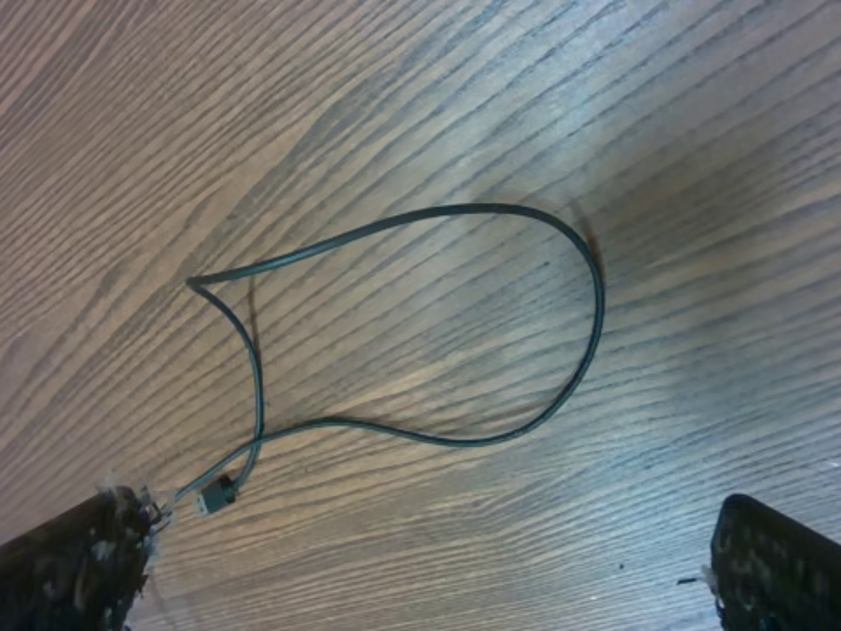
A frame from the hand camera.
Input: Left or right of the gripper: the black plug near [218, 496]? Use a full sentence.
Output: In the photo, the black plug near [218, 496] is found to the left of the gripper.
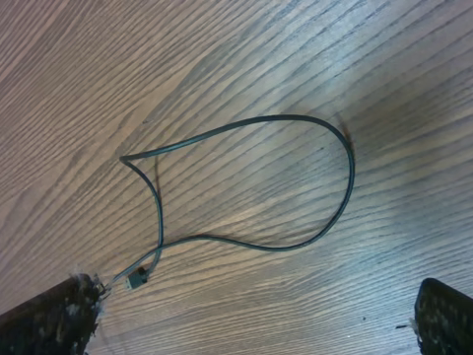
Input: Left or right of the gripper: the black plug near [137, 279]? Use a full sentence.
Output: In the photo, the black plug near [137, 279] is found to the left of the gripper.
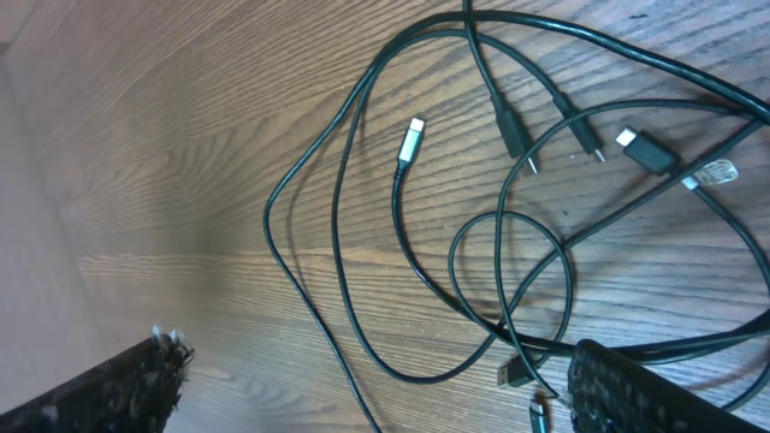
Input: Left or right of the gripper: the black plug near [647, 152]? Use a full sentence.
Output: In the photo, the black plug near [647, 152] is found to the right of the gripper.
